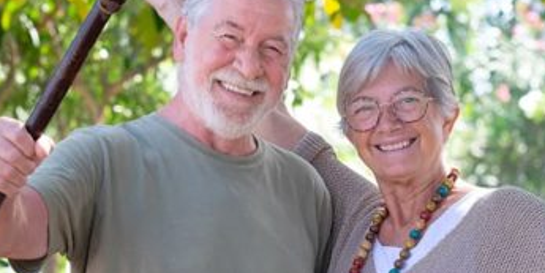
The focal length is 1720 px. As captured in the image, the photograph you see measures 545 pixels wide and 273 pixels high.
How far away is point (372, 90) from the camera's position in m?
2.94

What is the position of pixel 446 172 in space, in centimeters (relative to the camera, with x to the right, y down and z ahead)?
(31, 6, 303)

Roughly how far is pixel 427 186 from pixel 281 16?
0.44 metres

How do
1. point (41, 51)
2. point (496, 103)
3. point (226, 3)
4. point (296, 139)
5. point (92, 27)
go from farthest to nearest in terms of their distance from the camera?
point (496, 103)
point (41, 51)
point (296, 139)
point (226, 3)
point (92, 27)

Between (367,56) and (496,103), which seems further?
(496,103)

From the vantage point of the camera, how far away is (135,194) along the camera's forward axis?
2667mm

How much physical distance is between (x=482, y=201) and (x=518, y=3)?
11381mm

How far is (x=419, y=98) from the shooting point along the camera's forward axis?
9.57 feet

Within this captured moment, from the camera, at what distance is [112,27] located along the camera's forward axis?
6.46m

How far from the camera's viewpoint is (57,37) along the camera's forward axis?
19.8 ft

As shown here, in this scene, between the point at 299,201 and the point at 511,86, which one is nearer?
the point at 299,201

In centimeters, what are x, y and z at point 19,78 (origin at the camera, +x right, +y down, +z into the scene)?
(-96, -22, 654)

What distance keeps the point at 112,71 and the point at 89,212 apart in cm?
399

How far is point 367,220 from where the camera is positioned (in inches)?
119

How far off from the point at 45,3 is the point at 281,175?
3.53 metres

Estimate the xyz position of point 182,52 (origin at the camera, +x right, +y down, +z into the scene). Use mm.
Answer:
(-148, -137, 2838)

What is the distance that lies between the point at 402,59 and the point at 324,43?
13.7 feet

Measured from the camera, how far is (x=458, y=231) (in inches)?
113

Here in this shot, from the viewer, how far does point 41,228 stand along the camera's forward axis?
8.14 ft

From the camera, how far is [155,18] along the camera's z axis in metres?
4.88

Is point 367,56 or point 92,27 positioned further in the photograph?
point 367,56

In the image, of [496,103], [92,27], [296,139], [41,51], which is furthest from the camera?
[496,103]

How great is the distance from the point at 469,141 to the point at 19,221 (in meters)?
11.4
